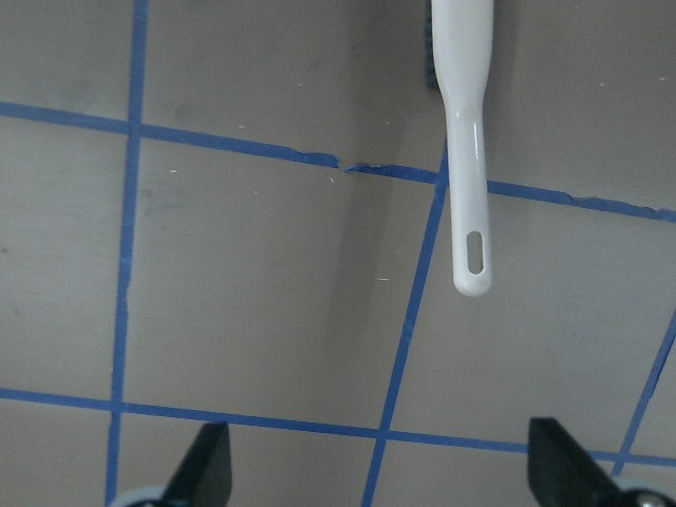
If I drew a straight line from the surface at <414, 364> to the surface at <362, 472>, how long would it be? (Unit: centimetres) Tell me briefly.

I'd say 12 centimetres.

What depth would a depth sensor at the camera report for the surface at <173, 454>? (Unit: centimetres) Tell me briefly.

The surface at <173, 454> sits about 45 centimetres away.

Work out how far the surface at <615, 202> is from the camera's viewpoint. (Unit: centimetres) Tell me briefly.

Somewhere near 40 centimetres.

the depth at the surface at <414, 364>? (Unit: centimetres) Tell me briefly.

Looks like 44 centimetres.

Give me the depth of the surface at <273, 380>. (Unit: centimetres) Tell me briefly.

Roughly 43 centimetres from the viewpoint.

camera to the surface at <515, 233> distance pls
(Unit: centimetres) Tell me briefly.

Its depth is about 41 centimetres.

